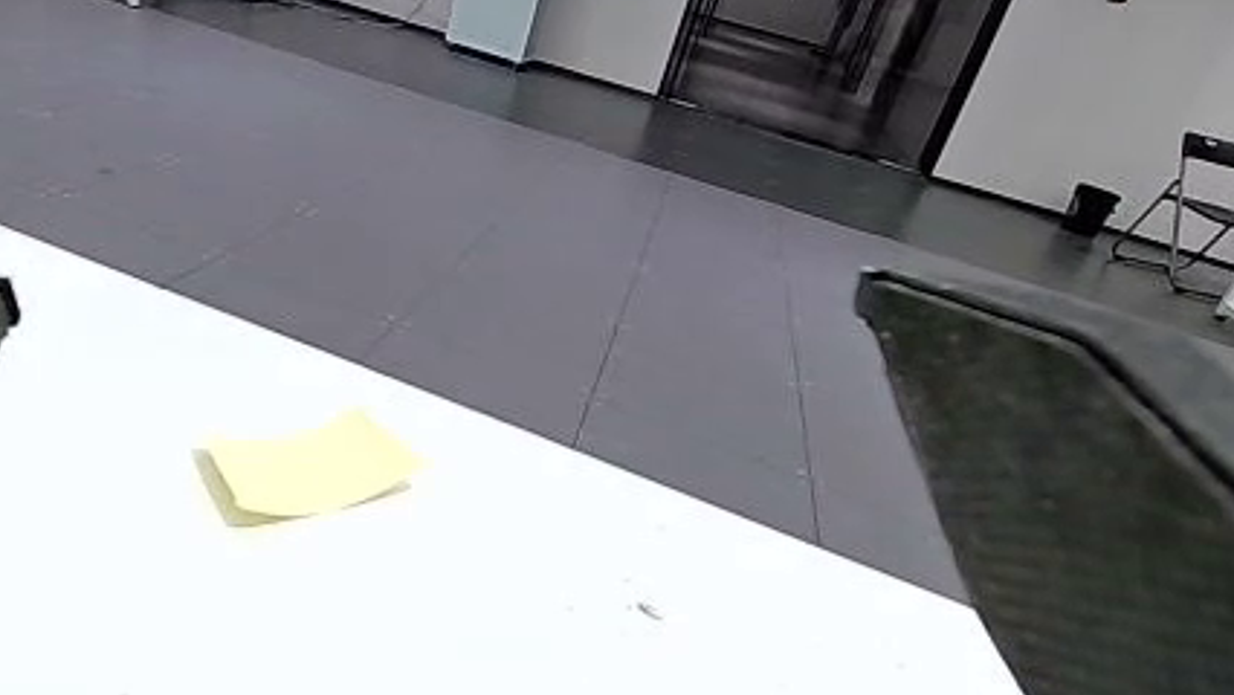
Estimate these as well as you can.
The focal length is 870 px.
Prompt: Estimate the physical length of the small yellow paper note at 346,461 from the picture. Report lengths in centimeters. Tell me briefly.
Response: Best guess, 8.8 cm.

